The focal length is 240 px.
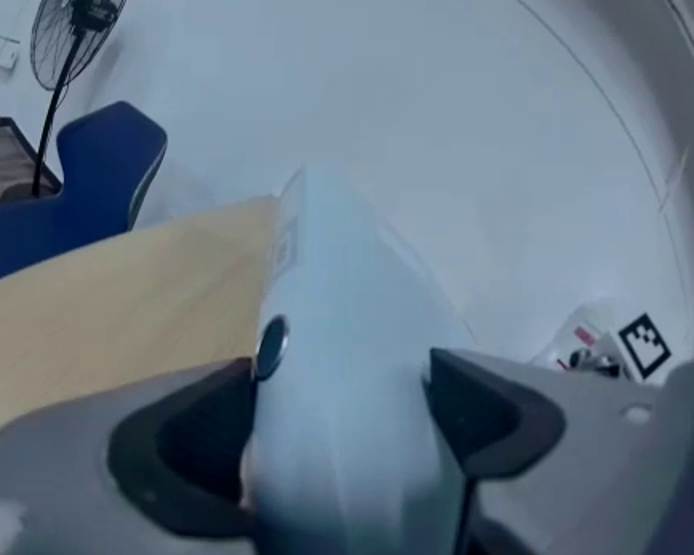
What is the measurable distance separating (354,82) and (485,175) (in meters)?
0.674

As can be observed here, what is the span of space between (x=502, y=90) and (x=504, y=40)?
0.258 metres

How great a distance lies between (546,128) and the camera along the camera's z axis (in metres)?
0.827

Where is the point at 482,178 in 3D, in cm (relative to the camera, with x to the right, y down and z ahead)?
(59.1, -40.9, 91.8)

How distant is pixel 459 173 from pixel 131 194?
115.2cm

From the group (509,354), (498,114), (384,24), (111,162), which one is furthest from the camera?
(509,354)

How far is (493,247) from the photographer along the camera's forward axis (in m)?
1.048

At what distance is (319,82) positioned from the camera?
752 mm

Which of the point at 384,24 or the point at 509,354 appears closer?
the point at 384,24

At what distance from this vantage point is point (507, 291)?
114.8 cm

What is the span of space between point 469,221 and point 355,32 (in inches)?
36.78

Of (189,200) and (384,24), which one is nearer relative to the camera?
(384,24)

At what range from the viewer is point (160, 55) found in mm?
639

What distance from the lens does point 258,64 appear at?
2.326ft

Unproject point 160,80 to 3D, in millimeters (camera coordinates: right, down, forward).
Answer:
(-850, -869, 692)

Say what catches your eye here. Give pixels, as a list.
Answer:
- folder [347, 359]
- table [51, 328]

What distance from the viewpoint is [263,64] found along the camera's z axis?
0.710 m

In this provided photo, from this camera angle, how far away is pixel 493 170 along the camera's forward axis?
0.905m
